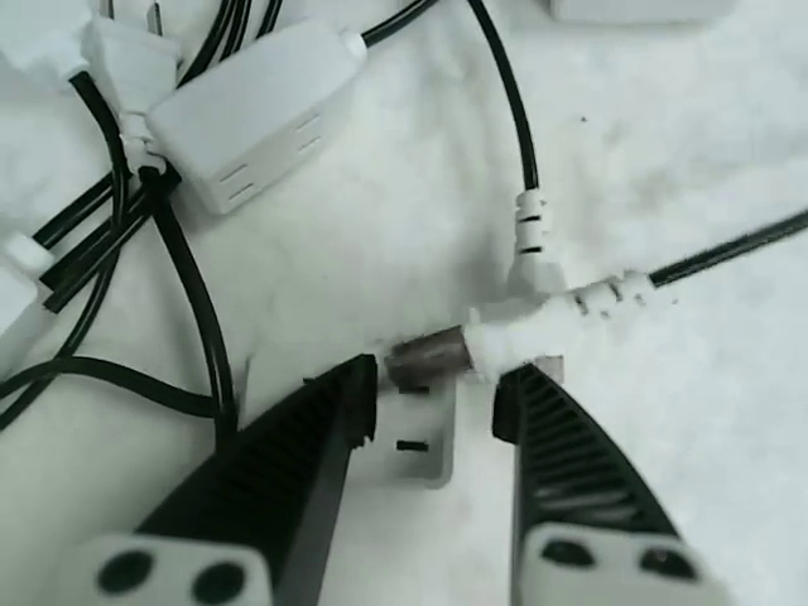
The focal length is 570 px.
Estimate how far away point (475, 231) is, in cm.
15.0
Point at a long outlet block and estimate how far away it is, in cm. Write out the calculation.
Location: (259, 106)
Edge pixels: (177, 169), (366, 45)
Size in the image = √((366 − 177)² + (169 − 45)²) = 226 px
Actual size ≈ 5.5 cm
Depth = focal length × actual size / size in the image = 570 × 5.5 / 226 = 13.9 cm
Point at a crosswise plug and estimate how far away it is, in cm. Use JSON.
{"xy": [549, 331], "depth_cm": 12.7}
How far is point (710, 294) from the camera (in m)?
0.143
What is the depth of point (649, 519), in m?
0.084
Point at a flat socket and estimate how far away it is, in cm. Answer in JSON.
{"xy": [423, 458], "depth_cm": 14.0}
